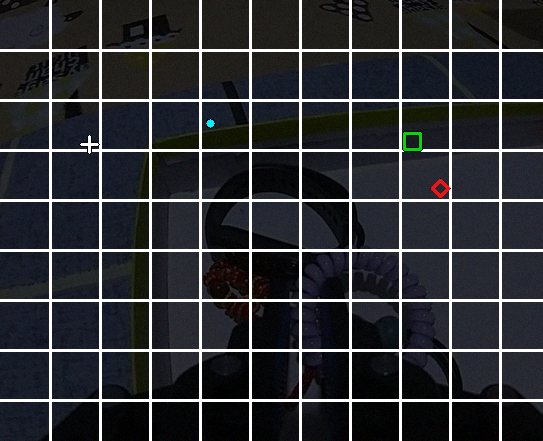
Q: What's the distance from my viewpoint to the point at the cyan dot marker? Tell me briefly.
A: About 21.7 centimetres from the camera.
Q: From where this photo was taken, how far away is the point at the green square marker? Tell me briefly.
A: Close to 18.5 centimetres.
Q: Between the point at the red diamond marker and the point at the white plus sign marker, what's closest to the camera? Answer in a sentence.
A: The point at the red diamond marker is the nearer one.
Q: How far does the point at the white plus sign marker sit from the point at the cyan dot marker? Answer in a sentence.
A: The distance is about 7.7 centimetres.
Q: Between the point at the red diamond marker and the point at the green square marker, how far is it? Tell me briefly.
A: 2.8 centimetres or so.
